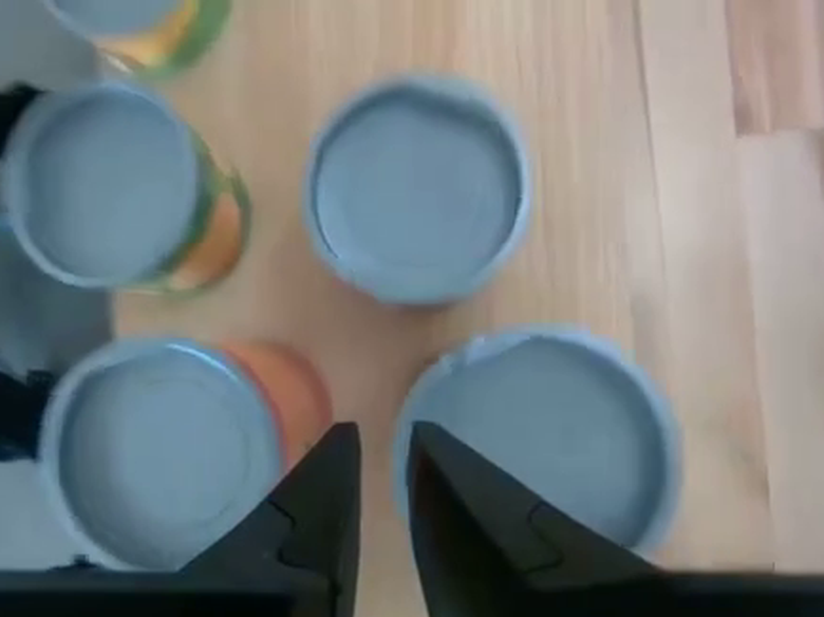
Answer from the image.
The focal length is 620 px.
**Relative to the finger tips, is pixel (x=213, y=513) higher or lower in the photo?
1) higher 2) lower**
2

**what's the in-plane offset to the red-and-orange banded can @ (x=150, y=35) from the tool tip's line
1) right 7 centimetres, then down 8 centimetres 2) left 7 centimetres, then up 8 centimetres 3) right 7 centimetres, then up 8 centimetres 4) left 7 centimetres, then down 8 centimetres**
2

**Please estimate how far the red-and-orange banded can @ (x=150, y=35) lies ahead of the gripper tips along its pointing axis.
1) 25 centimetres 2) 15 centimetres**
2

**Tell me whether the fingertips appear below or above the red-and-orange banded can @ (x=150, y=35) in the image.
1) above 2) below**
2

